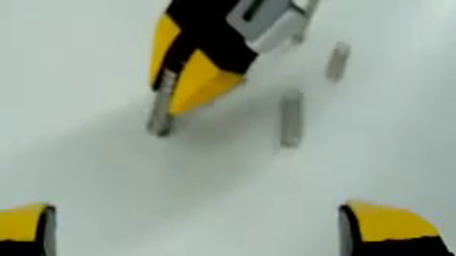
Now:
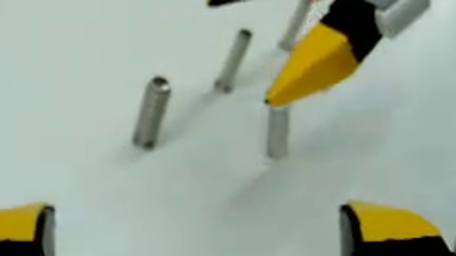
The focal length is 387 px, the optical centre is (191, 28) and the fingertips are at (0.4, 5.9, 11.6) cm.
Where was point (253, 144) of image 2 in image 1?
[262, 133]
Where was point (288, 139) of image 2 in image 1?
[298, 128]
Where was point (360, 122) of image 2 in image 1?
[370, 111]
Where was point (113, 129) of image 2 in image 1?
[119, 121]
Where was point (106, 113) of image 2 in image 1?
[113, 105]
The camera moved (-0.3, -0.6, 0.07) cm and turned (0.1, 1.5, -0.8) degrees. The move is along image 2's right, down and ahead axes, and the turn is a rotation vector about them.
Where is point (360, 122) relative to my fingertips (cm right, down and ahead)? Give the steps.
In image 1: (370, 111)
Lens distortion: too large to triangulate
Depth ≈ 32.4 cm
Right of the camera ≈ 15.6 cm
Down from the camera ≈ 8.6 cm
Offset = (right, down, depth) − fingertips = (15.6, 8.6, 32.4) − (0.4, 5.9, 11.6) = (15.2, 2.7, 20.8) cm
If I closed now, would that point be between the fingertips? no
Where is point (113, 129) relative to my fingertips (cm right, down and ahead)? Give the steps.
In image 1: (119, 121)
Lens distortion: small
With the camera's turn undone = (119, 121) rotated by (-0.1, -1.5, 0.8) degrees = (107, 121)
Shift in y = 121 − 129 = -8 px, too small to triangulate
Depth ≈ 25.7 cm
Right of the camera ≈ -5.4 cm
Down from the camera ≈ 7.0 cm
Offset = (right, down, depth) − fingertips = (-5.4, 7.0, 25.7) − (0.4, 5.9, 11.6) = (-5.8, 1.1, 14.1) cm
If I closed now, would that point be between the fingertips? no
